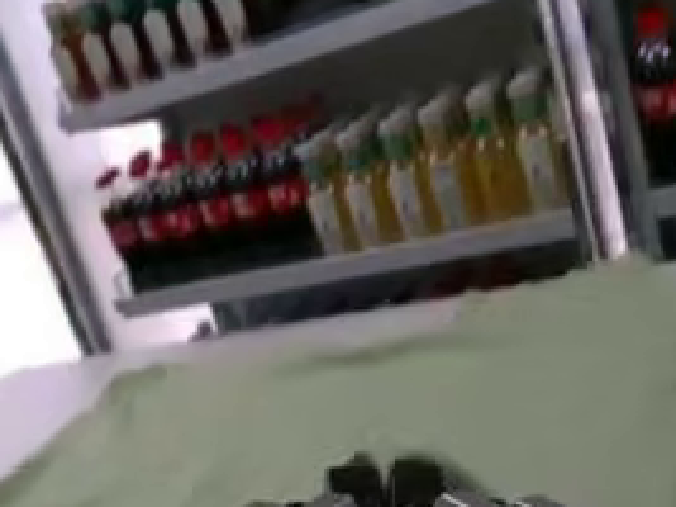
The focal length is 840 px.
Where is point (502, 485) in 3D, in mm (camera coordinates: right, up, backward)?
(91, -128, -456)

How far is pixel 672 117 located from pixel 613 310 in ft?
2.09

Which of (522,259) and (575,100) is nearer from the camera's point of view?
(575,100)

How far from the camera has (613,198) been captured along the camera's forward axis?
3.676 ft

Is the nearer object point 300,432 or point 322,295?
point 300,432

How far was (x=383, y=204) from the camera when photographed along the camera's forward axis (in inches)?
54.27

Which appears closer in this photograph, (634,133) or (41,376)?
(41,376)

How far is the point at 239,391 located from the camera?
0.68m

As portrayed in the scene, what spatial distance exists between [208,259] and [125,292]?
0.21 m

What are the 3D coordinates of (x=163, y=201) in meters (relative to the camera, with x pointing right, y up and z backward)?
(-0.315, 0.092, -1.543)

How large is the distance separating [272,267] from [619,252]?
23.47 inches

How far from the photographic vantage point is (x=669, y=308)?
0.59 meters

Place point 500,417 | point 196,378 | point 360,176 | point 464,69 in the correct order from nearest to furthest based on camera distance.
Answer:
point 500,417
point 196,378
point 360,176
point 464,69

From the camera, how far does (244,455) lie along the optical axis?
1.913 ft

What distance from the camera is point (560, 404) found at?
521 millimetres

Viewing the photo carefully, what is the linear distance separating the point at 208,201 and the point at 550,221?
60.3 centimetres

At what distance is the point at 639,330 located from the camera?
1.902 feet

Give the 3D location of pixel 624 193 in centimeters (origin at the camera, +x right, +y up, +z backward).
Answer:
(40.6, 8.3, -118.0)

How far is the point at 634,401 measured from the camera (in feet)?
1.63

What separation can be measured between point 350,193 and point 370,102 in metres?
0.31

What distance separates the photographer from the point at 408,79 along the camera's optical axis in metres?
1.61

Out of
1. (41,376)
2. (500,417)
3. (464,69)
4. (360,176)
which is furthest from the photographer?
(464,69)

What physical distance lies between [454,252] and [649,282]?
2.251 feet
